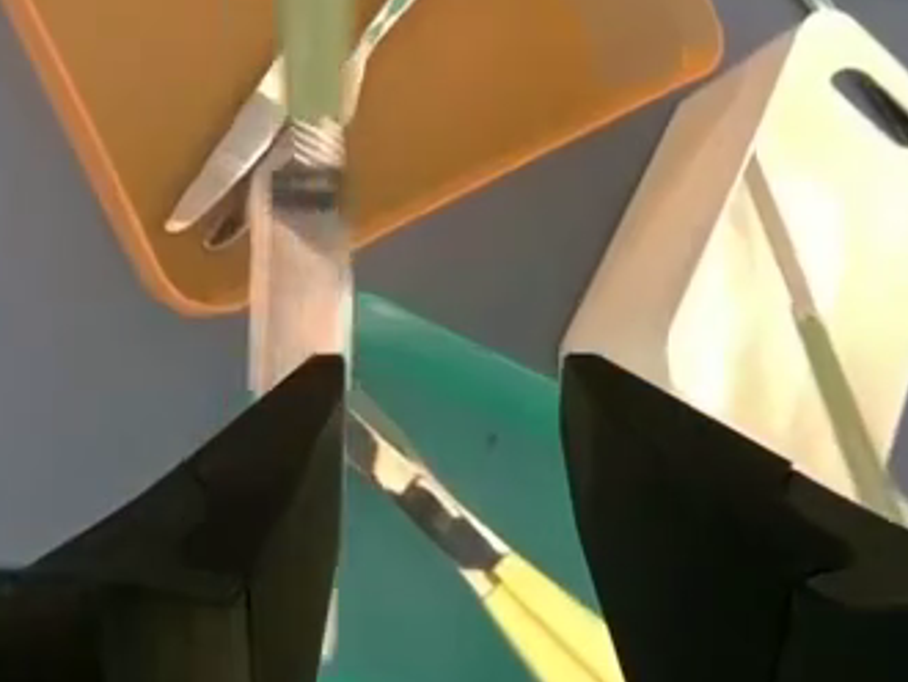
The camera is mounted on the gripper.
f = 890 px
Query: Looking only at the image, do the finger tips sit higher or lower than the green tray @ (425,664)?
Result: higher
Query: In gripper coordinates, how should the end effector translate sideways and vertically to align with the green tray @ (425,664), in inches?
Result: right 0.4, then down 8.3
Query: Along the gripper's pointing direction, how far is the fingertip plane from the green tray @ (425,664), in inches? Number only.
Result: 6.4
